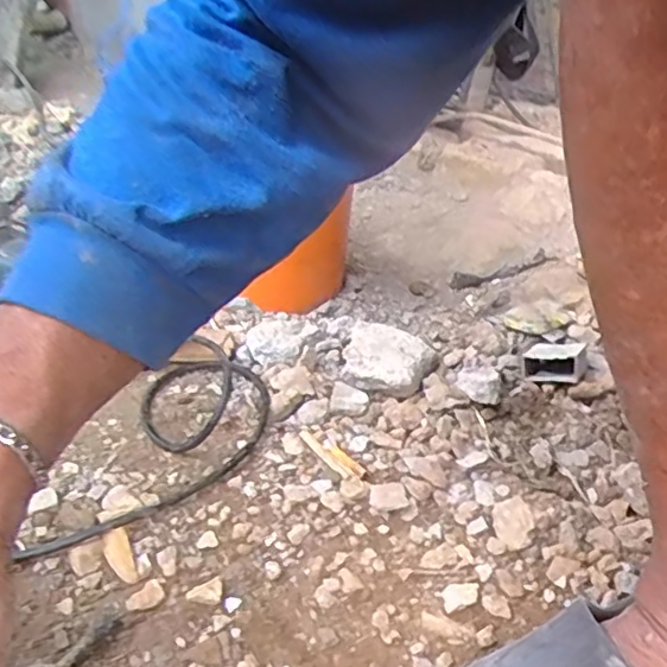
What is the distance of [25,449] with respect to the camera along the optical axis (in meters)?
0.24

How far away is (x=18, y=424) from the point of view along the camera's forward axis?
239mm

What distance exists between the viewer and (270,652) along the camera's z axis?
412 millimetres

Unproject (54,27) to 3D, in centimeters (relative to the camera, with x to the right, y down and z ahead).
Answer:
(-77.4, -84.7, 192.0)

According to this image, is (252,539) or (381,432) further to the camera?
(381,432)

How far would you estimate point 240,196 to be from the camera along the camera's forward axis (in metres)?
0.27

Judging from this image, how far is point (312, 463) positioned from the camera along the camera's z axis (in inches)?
21.48

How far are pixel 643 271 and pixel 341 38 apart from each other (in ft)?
0.45

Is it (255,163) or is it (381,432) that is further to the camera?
(381,432)

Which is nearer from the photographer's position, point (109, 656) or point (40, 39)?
point (109, 656)

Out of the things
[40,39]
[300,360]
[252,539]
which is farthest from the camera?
[40,39]

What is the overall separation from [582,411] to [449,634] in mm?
290

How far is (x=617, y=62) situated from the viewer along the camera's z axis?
195 mm

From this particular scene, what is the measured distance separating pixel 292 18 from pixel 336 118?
0.04m

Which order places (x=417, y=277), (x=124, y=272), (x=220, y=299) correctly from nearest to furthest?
(x=124, y=272)
(x=220, y=299)
(x=417, y=277)

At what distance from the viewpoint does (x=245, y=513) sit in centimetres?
50.0

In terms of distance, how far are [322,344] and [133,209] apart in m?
0.43

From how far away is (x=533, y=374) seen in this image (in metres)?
0.67

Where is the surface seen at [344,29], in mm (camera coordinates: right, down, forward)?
(4, -112, 255)

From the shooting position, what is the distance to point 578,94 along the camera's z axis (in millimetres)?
210

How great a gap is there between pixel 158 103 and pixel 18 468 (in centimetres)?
14.3

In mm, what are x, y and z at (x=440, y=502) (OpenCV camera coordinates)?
(81, 127, 521)

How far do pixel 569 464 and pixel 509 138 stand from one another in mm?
655
